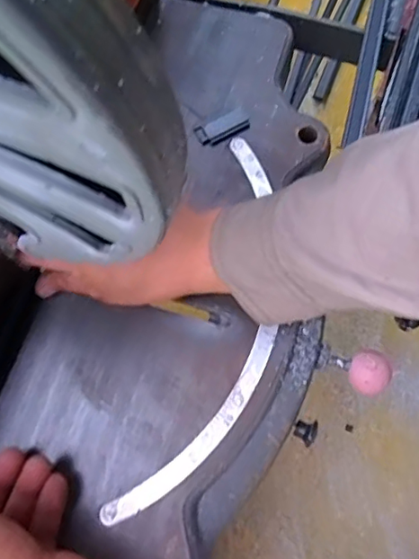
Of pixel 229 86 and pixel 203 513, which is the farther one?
pixel 229 86

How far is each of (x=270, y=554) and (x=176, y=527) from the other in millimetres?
749

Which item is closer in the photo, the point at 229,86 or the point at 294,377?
the point at 294,377

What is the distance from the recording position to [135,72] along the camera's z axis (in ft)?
0.40

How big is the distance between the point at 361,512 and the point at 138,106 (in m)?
1.06

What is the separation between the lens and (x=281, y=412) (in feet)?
1.32

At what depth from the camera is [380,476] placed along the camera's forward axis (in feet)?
3.49

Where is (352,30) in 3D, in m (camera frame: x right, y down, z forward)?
(0.130, -0.227, 0.476)

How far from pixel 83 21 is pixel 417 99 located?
1.03 m

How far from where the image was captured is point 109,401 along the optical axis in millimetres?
408

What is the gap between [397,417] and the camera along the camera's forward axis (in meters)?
1.08

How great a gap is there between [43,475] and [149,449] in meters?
0.07

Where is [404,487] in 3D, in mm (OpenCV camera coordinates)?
(362, 381, 1057)

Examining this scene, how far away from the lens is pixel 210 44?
1.573ft

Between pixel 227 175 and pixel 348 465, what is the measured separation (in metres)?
0.79

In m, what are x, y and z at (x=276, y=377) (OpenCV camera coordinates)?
(0.048, 0.068, 0.402)

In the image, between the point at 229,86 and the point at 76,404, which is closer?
the point at 76,404

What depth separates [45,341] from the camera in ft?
1.38

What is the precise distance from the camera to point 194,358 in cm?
40.9

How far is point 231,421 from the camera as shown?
39.4 cm

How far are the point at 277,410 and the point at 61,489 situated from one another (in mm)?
150
